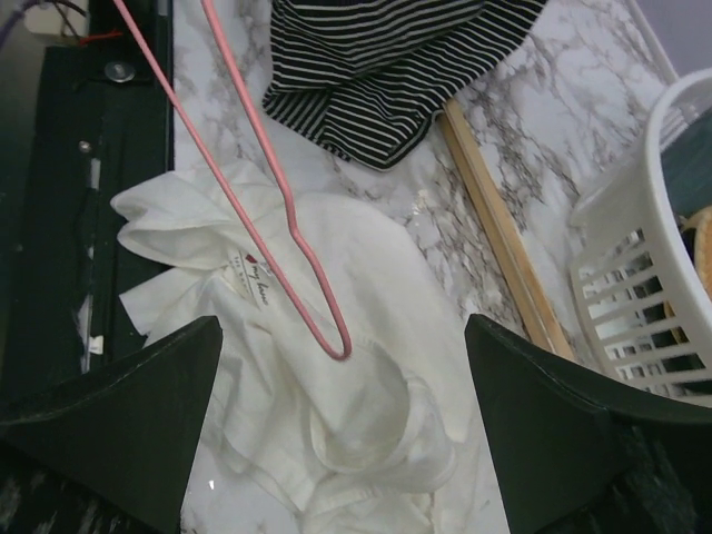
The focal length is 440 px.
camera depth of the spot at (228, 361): 13.6 inches.
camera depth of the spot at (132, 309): 14.5 inches.
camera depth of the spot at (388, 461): 11.1 inches.
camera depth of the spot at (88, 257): 15.8 inches.
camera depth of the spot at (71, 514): 2.9 inches.
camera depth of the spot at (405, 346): 13.2 inches.
